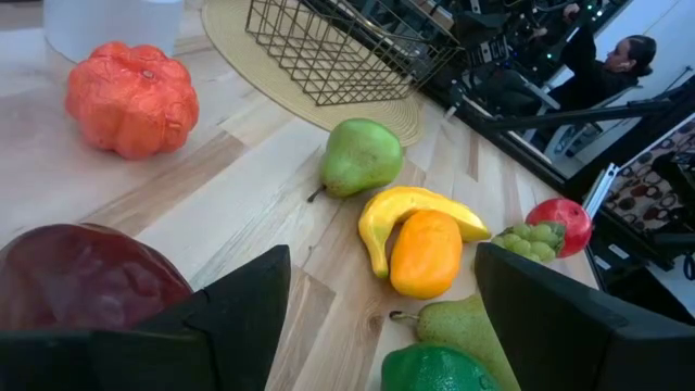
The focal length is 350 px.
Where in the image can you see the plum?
[87, 282]

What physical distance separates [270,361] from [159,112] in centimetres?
19.9

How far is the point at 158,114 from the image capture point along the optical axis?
0.228 metres

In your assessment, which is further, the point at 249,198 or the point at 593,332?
the point at 249,198

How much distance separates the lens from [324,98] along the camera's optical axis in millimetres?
466

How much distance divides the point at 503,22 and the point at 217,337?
57.7 cm

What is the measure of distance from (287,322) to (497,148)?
63.5 cm

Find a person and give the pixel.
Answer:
[623, 54]

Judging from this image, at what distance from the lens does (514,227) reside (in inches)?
16.32

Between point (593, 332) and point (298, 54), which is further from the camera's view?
point (298, 54)

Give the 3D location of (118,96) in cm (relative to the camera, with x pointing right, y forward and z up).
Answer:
(-14.3, 21.5, 6.4)

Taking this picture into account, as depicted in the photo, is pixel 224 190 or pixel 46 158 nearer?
pixel 46 158

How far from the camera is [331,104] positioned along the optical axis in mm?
466

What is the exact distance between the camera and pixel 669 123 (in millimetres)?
619

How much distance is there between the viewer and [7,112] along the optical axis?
8.93 inches

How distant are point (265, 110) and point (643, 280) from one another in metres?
0.879

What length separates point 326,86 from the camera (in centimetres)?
49.5

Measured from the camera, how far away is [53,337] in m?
0.036

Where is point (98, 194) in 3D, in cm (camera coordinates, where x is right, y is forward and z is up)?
(-16.1, 22.1, 0.3)
